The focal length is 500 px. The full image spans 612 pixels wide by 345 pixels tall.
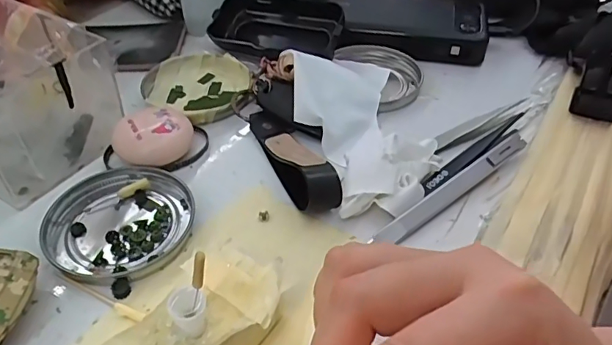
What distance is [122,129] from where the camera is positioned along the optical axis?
0.311m

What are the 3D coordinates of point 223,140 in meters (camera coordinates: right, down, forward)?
(-0.055, -0.021, 0.336)

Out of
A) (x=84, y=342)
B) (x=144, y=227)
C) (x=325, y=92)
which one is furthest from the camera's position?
(x=325, y=92)

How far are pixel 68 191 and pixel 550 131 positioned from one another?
0.309m

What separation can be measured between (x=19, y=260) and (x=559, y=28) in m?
0.426

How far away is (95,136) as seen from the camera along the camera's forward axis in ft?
1.104

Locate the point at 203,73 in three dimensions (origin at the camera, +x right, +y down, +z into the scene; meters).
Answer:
(-0.081, -0.078, 0.396)

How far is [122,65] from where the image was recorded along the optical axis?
1.287 ft

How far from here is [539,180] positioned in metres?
0.302

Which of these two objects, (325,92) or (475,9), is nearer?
(325,92)

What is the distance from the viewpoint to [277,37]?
438 mm

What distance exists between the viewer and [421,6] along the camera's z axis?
16.69 inches

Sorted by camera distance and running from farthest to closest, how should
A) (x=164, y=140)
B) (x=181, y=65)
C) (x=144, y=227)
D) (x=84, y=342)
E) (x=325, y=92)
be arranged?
(x=181, y=65) → (x=325, y=92) → (x=164, y=140) → (x=144, y=227) → (x=84, y=342)

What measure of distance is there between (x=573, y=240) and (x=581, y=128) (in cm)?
10.4

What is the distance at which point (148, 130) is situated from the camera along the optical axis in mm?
307

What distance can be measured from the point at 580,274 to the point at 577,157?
92mm

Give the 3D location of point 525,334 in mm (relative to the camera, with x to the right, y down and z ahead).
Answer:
(59, 44, 136)

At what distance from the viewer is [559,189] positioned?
294mm

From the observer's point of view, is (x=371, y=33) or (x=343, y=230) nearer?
(x=343, y=230)

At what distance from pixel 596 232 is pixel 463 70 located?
17.7 centimetres

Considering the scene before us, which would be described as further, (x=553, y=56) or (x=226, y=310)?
(x=553, y=56)

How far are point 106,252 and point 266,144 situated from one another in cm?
11.6

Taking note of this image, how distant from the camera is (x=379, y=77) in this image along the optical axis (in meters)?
0.375
